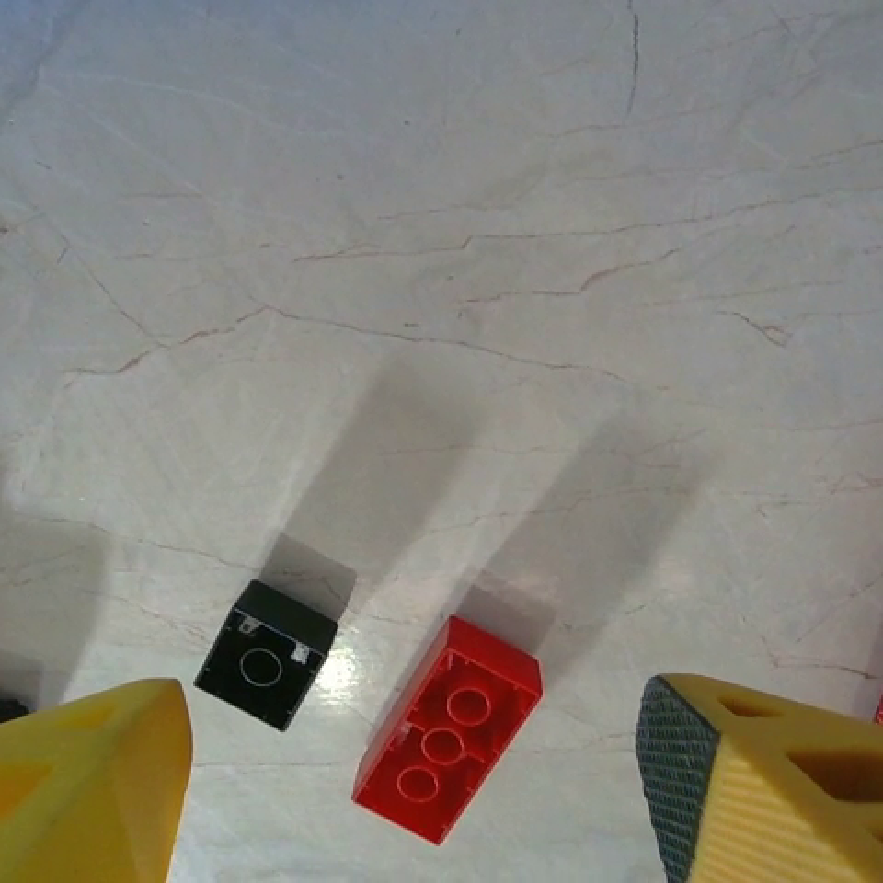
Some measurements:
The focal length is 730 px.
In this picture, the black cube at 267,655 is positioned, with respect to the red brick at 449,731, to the left.
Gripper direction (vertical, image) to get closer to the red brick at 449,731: down.
